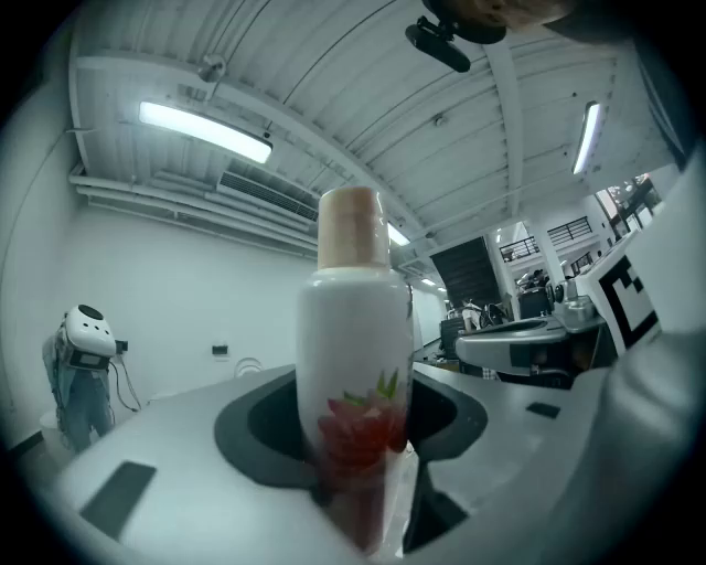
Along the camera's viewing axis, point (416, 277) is 4.91 meters out.
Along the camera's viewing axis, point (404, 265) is 4.02 meters out.
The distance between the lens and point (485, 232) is 2.86 meters.
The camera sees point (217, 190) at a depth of 1.41 meters.
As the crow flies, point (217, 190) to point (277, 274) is 1.40 meters.
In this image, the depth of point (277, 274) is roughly 2.42 meters.
